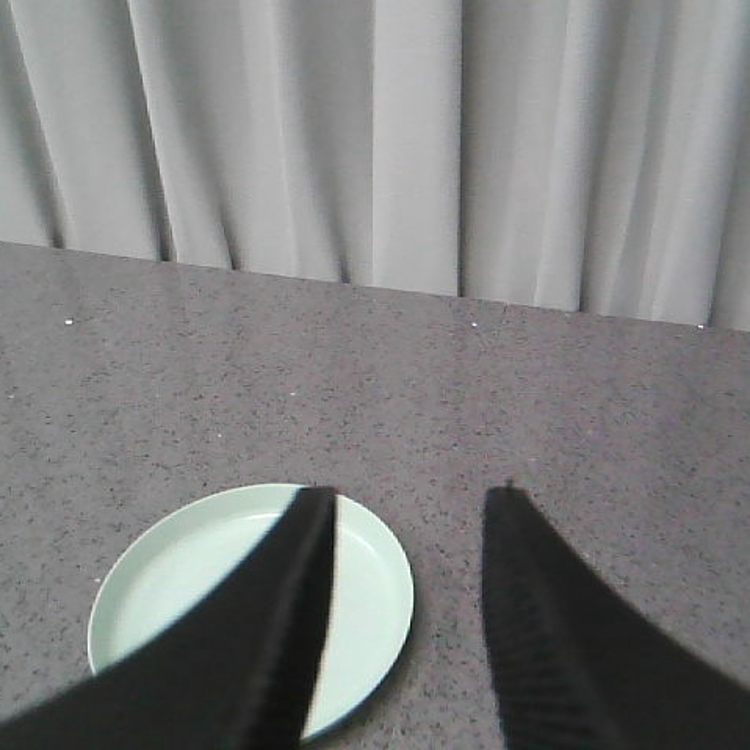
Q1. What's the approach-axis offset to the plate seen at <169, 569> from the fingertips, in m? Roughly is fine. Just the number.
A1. 0.29

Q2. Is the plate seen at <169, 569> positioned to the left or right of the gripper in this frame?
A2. left

